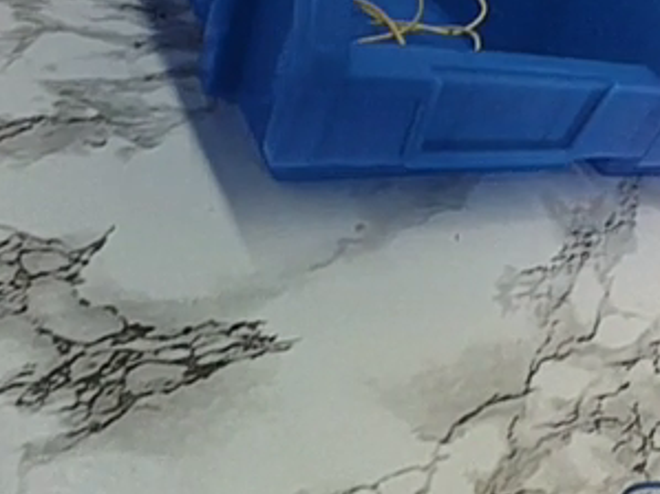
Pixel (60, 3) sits 27.1 cm from the camera.
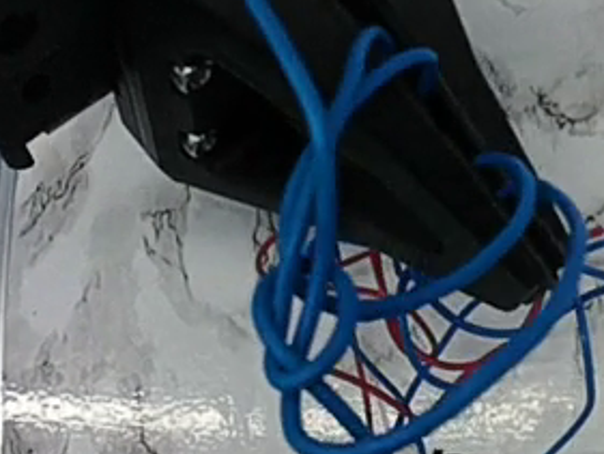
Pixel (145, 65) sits 11.5 cm from the camera.
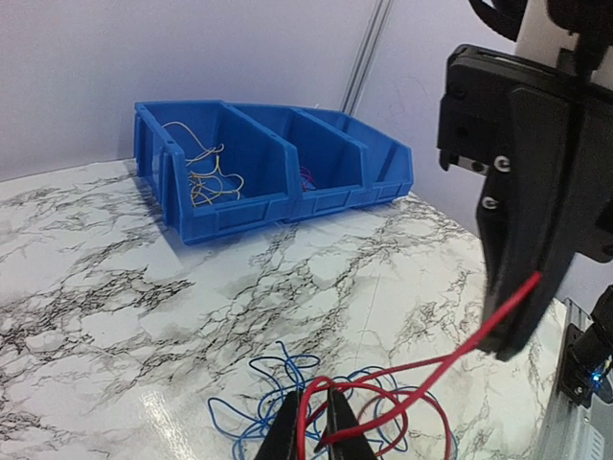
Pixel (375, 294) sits 39.1 cm from the camera.
